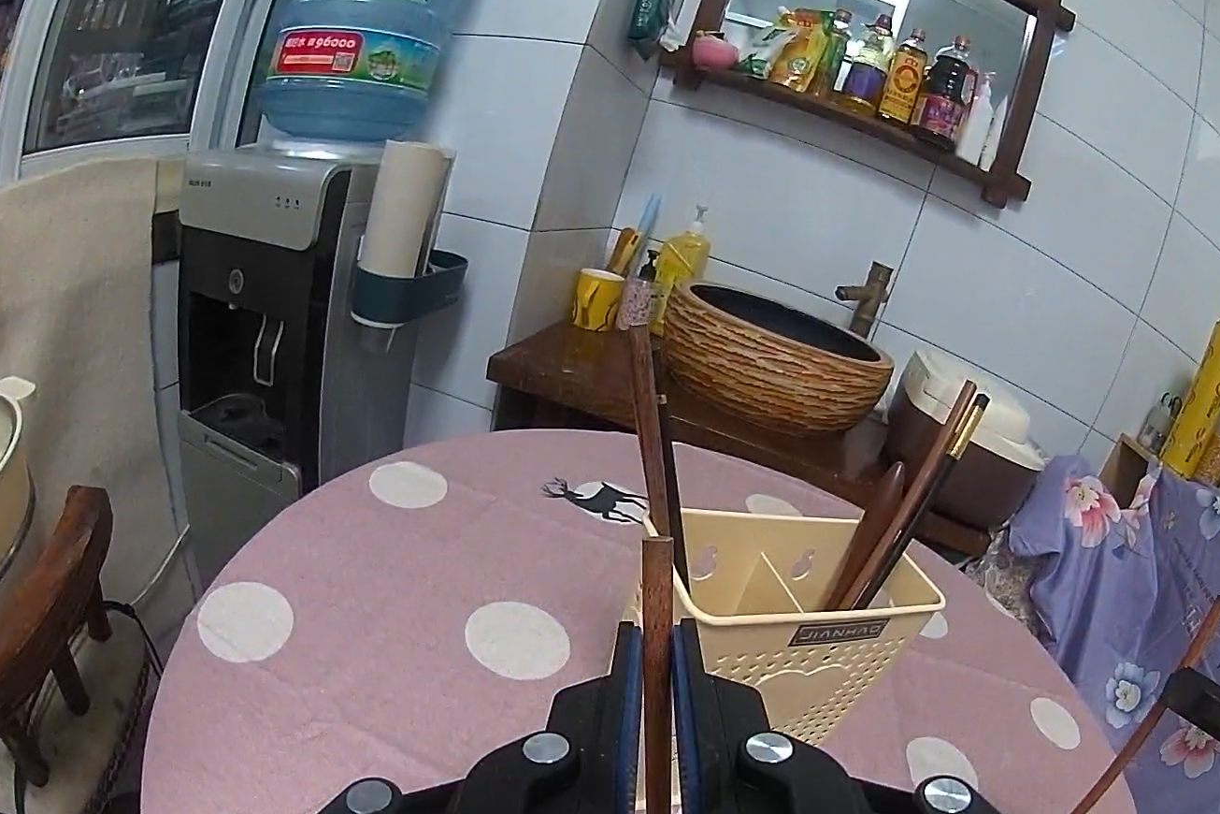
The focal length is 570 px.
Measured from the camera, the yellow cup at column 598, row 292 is 100.1 centimetres away.
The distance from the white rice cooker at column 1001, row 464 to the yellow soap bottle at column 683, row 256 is 69.3 centimetres.
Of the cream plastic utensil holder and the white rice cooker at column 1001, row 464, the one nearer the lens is the cream plastic utensil holder.
